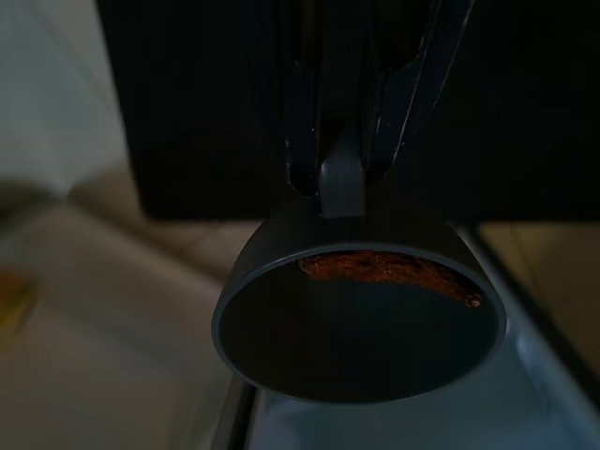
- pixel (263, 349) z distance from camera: 6 in
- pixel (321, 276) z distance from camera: 5 in
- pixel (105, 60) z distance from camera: 26 in
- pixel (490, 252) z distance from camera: 30 in
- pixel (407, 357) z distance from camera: 6 in
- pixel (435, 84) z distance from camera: 3 in
